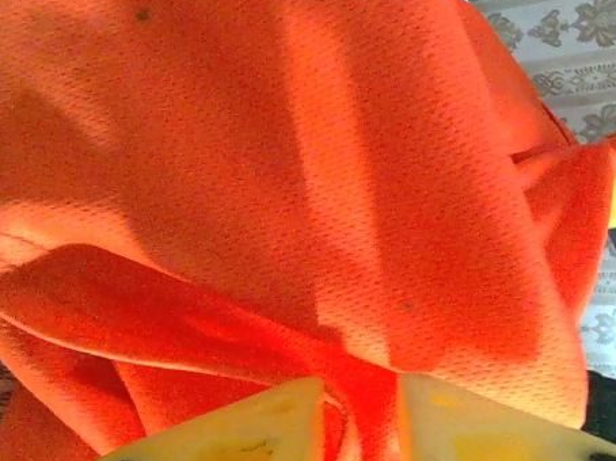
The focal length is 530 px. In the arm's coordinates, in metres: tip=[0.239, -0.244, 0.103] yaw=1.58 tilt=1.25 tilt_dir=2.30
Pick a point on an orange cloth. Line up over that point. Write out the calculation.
Orange cloth: at (254, 126)
Spot straight below the gripper: (145, 389)
Gap right in the image ≈ -0.008 m, ignoring height (the point only appears right of the landing spot because of the viewpoint)
Gap up in the image ≈ 0.052 m
Image right, in the arm's axes = (cos(yaw), sin(yaw)) = (cos(1.58), sin(1.58)) = (-0.009, 1.000)
Image up, in the arm's axes = (-sin(yaw), cos(yaw)) = (-1.000, -0.009)
Move = gap right × image right + gap up × image up = -0.008 × (-0.009, 1.000) + 0.052 × (-1.000, -0.009) = (-0.052, -0.008) m
Goal = tip + move = (0.239, -0.244) + (-0.052, -0.008) = (0.187, -0.252) m
Length of the move = √((-0.052)² + (-0.008)²) = 0.053 m
Lined up to begin with (within 0.02 m)? 0.053 ≥ 0.02, so no
